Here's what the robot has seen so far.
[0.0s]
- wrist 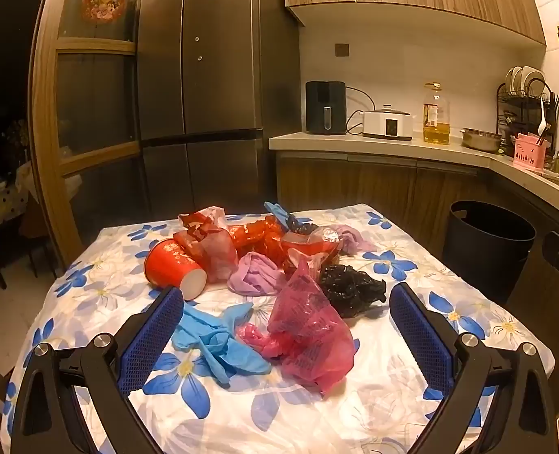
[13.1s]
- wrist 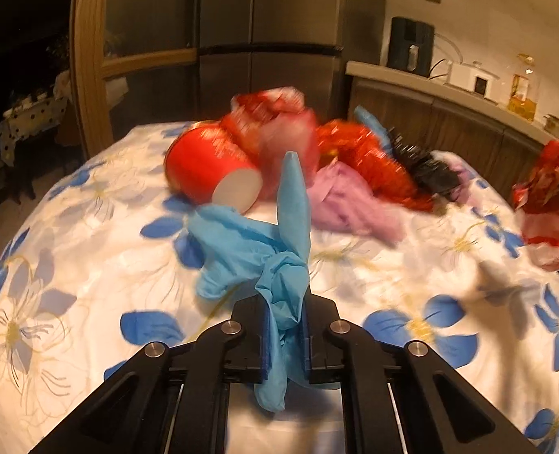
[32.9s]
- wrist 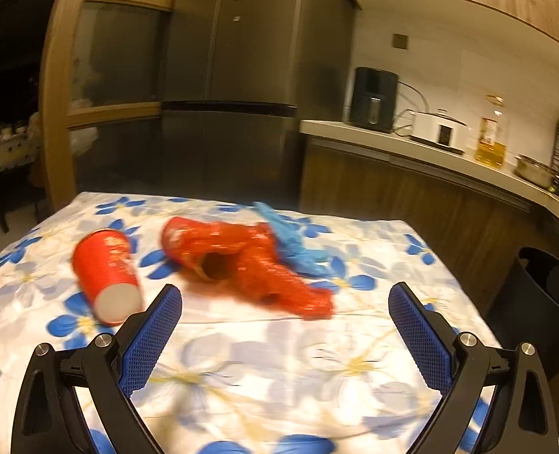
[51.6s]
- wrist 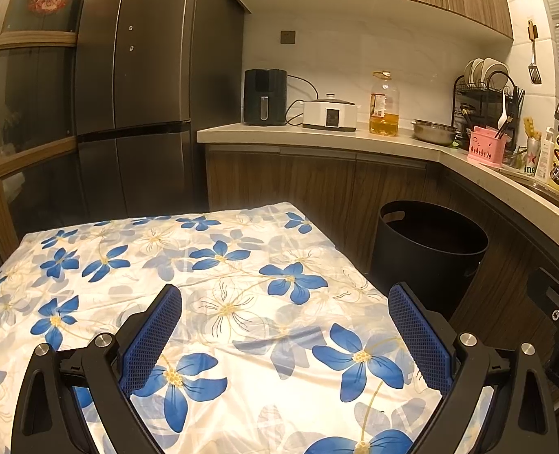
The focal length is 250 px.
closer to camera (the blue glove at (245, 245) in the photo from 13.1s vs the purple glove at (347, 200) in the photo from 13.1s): blue glove
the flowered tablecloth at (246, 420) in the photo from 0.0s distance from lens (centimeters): 17.6
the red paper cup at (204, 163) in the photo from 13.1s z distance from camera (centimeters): 19.6
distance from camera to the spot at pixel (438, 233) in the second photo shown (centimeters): 21.9
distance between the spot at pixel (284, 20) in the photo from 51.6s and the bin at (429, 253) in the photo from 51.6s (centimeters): 149.5
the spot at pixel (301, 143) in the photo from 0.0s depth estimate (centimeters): 101.6
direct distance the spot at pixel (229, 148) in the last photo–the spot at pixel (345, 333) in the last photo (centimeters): 86.5
